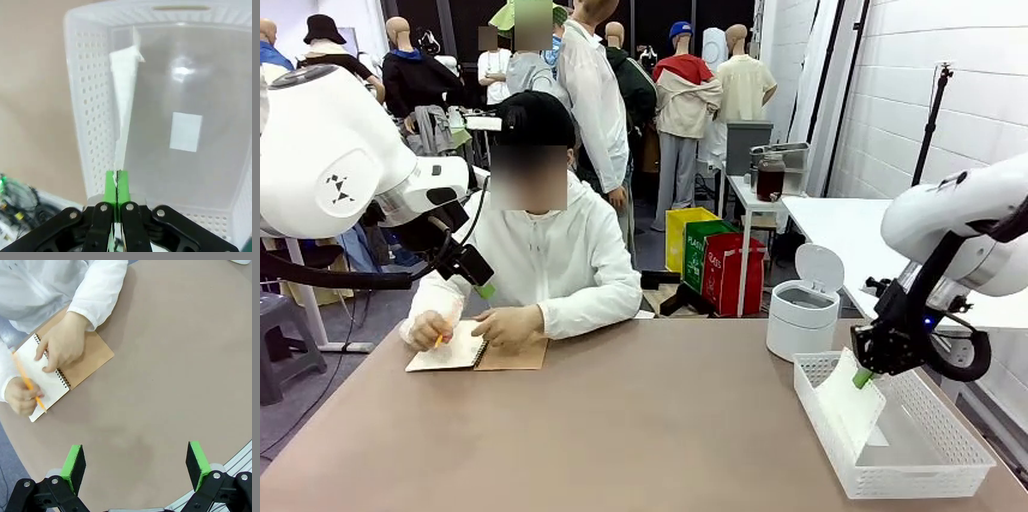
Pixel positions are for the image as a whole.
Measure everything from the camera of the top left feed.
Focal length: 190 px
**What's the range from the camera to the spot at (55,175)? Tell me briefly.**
It's 359 millimeters away.

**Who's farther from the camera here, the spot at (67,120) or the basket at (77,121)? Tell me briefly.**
Looks like the spot at (67,120).

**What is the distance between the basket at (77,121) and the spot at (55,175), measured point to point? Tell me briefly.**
Straight line: 212 millimeters.

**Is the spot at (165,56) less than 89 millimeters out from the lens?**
no

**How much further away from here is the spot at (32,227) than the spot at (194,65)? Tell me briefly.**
539 millimeters more distance.

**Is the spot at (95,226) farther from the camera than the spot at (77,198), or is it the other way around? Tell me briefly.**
The spot at (77,198) sits farther back.

